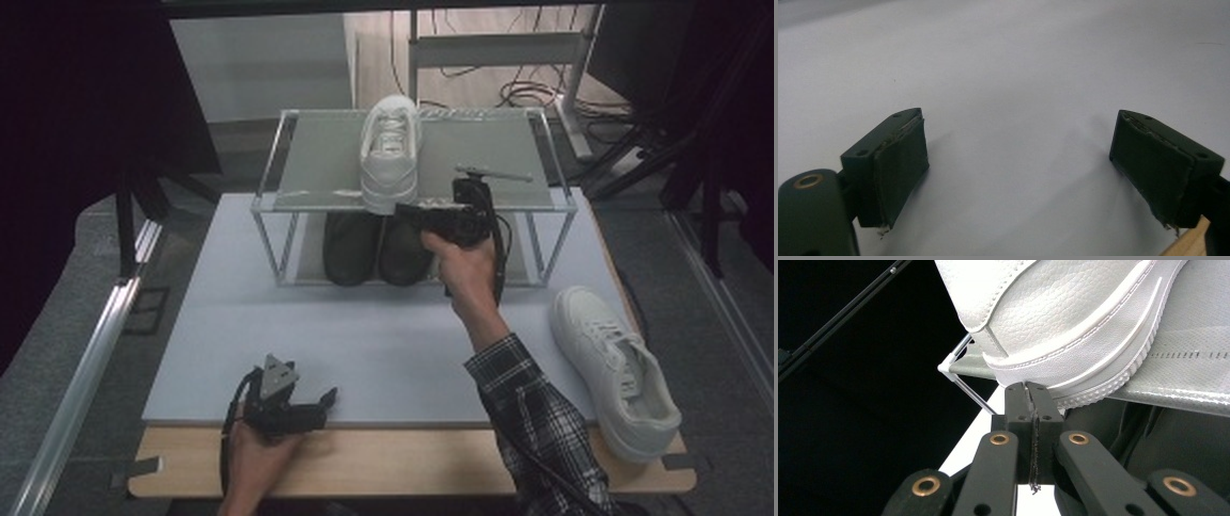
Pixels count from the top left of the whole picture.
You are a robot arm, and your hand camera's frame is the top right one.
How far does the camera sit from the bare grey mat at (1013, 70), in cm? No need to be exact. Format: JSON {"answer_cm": 13}
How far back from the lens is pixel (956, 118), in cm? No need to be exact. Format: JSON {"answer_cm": 12}
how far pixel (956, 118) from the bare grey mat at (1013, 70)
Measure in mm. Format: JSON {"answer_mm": 45}
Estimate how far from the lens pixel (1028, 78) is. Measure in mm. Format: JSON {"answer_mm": 131}
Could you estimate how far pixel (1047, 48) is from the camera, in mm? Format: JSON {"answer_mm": 146}
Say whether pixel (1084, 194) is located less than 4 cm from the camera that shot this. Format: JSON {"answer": false}
